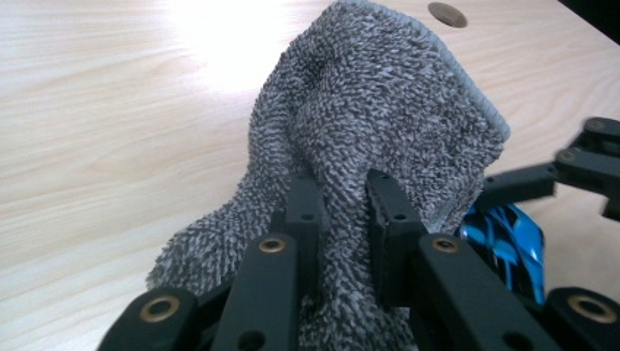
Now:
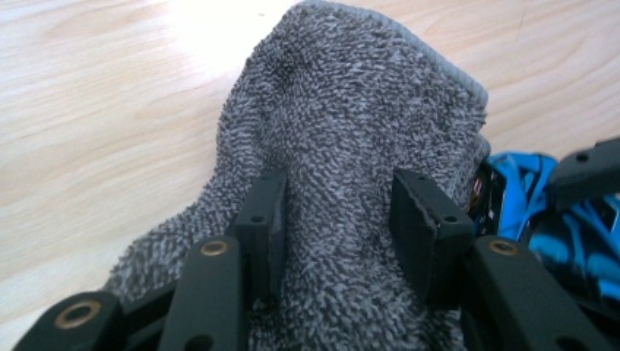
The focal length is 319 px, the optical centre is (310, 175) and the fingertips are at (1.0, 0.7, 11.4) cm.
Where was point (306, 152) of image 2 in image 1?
[323, 149]
